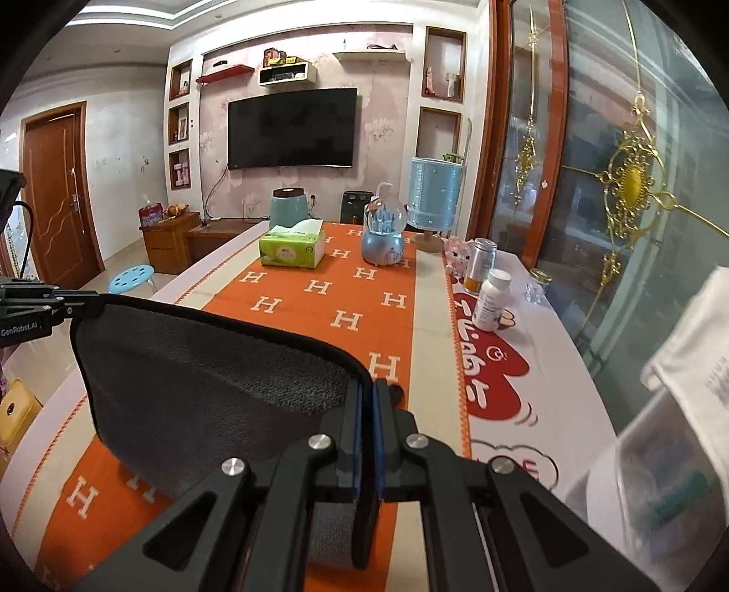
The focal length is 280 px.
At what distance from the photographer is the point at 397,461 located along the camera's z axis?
0.072m

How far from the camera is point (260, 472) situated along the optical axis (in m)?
0.067

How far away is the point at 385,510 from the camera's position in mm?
209

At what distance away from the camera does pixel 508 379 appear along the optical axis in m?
0.363

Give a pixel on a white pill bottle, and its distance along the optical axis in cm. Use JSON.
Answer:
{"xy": [491, 301], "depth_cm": 42.5}

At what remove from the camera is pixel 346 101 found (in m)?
1.575

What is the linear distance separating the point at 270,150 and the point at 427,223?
1815mm

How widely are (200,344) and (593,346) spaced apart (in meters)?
0.625

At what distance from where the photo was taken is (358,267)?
61.9cm

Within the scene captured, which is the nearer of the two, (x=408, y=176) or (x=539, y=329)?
(x=539, y=329)

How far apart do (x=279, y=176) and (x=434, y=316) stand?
2.074m

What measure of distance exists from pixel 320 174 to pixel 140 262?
7.035ft

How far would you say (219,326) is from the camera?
0.146 m

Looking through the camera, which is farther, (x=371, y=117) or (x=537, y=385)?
(x=371, y=117)

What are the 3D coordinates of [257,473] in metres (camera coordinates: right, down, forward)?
(-0.031, 0.046, 0.067)

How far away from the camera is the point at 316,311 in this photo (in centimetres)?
46.9

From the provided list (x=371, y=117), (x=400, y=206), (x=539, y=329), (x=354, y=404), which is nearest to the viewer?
(x=354, y=404)

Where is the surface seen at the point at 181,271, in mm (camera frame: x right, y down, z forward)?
(-1643, -373, 2066)
